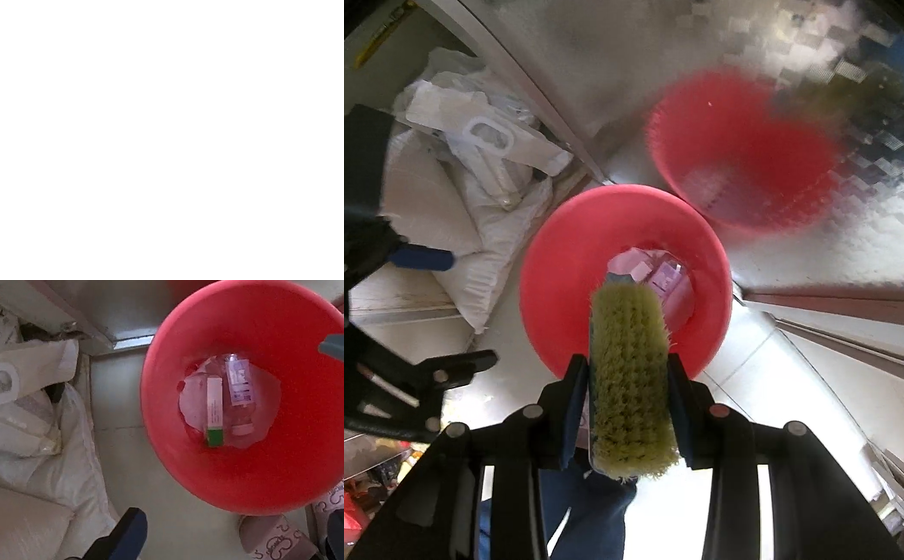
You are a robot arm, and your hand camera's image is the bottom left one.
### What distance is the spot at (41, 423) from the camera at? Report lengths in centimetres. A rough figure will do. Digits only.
30

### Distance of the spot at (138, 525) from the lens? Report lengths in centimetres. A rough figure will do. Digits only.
10

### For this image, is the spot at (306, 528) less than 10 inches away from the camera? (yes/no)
No.

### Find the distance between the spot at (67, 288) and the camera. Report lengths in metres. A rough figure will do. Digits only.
0.19

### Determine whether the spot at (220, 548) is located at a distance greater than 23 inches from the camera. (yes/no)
No.

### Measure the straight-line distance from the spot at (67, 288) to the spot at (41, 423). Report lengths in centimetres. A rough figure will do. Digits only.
17

